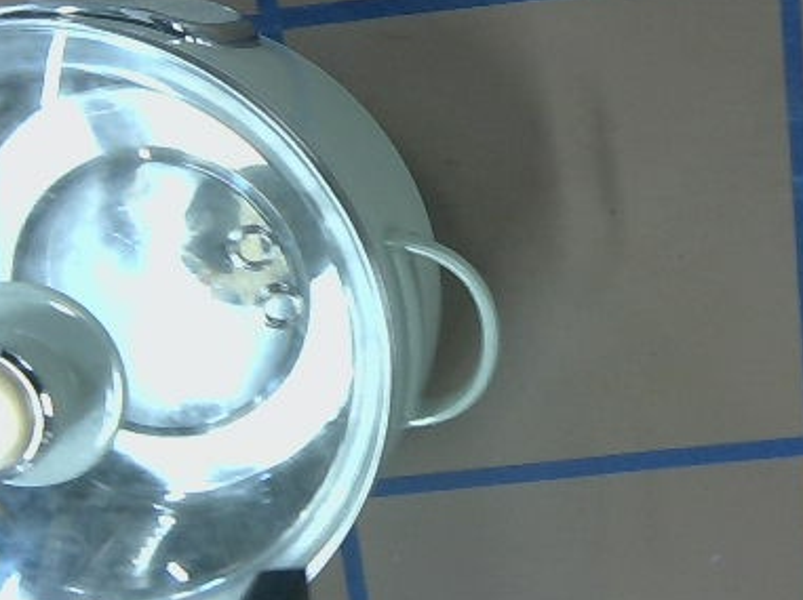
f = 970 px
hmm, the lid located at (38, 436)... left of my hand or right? Left
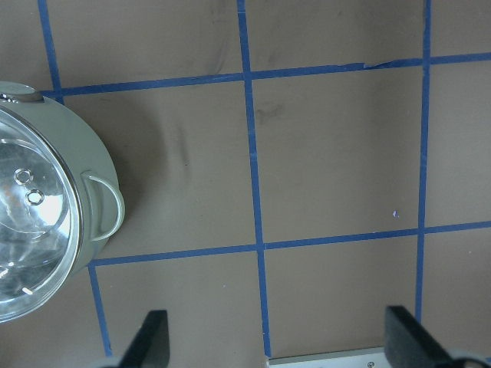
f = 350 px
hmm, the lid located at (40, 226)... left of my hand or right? Left
